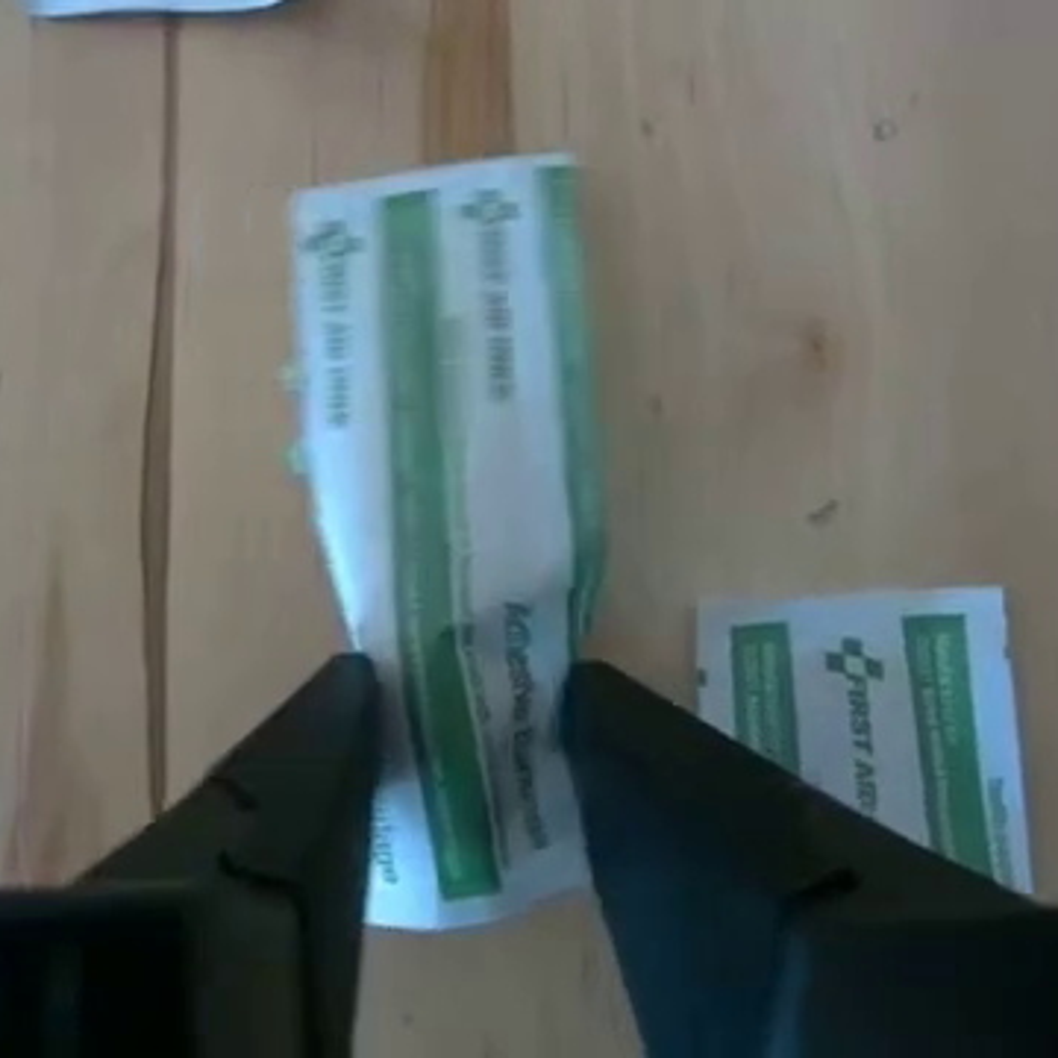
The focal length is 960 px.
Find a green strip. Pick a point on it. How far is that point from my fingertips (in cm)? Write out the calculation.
Where the fingertips would meet: at (487, 703), depth: about 11.0 cm
Green strip: at (407, 218), depth: about 8.5 cm
Ahead = object depth - fingertip depth = 8.5 - 11.0 = -2.5 cm
Right of the fingertips: about -0.9 cm
Down from the fingertips: about -4.7 cm
Straight-line distance = sqrt(ahead^2 + right^2 + down^2) = sqrt((-2.5)^2 + (-0.9)^2 + (-4.7)^2) = 5.4 cm
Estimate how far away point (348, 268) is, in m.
0.09
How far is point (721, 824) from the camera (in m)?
0.07
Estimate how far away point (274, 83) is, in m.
0.10
